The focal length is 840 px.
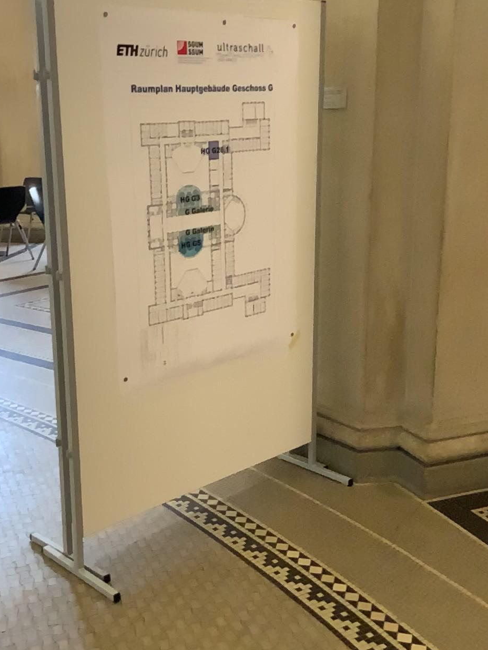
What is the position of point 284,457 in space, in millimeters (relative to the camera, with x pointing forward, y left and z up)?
(3640, -174, -574)

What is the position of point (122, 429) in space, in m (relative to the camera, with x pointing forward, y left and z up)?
(2.87, 0.42, -0.36)

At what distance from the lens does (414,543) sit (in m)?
3.06

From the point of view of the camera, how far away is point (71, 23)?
2.47m

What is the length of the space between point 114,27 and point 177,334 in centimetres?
105

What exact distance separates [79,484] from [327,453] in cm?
128

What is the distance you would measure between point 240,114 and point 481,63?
3.11ft

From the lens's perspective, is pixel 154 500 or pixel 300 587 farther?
pixel 154 500

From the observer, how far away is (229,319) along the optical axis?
10.4 ft

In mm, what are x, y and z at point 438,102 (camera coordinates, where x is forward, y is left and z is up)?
(3290, -755, 868)

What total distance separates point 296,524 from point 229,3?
1.91 m

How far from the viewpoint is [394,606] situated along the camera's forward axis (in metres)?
2.67

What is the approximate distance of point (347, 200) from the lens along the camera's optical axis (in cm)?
347

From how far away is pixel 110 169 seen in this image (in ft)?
8.69

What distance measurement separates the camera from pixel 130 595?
107 inches

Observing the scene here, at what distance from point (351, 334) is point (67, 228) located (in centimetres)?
146

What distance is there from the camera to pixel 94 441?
278cm

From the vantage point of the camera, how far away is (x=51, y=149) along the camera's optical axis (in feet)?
8.35

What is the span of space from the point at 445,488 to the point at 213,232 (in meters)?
1.44
